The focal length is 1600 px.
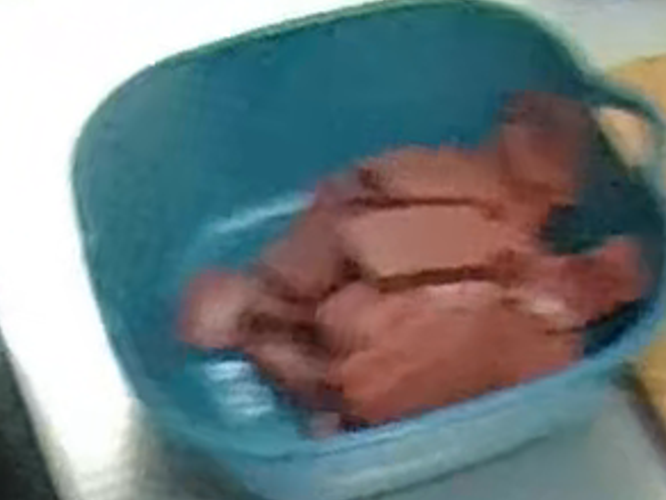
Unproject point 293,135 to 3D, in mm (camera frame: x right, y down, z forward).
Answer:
(-19, -54, 771)

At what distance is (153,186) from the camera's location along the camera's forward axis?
2.416ft

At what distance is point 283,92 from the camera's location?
0.762m

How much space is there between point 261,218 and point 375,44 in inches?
3.93

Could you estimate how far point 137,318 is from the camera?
737mm

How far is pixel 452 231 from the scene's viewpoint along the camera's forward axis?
28.22 inches

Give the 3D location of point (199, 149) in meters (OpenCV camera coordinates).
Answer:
(-0.061, -0.046, 0.749)

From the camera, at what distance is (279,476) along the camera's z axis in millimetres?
724

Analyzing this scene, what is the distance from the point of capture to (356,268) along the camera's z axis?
701 millimetres

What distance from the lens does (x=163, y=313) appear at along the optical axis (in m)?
0.749

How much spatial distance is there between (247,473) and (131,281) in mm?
101

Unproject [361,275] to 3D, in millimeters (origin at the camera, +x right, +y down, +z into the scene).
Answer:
(13, 11, 700)

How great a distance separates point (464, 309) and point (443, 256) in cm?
2.7

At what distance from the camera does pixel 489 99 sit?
805 millimetres

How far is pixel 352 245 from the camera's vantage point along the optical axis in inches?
27.65
